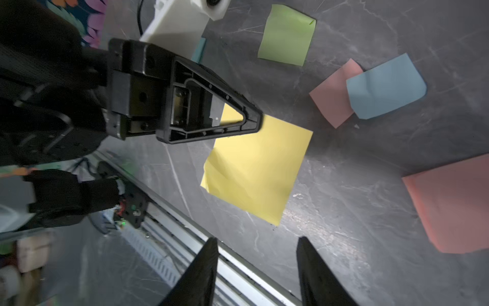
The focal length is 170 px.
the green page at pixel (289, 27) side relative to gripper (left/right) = Right
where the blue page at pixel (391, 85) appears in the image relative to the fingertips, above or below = Above
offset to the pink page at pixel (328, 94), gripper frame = 98 millimetres to the right, 46 millimetres up, 169 millimetres forward
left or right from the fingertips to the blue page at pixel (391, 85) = Right
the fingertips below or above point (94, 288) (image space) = Above
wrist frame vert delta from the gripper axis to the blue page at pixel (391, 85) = 61 millimetres up
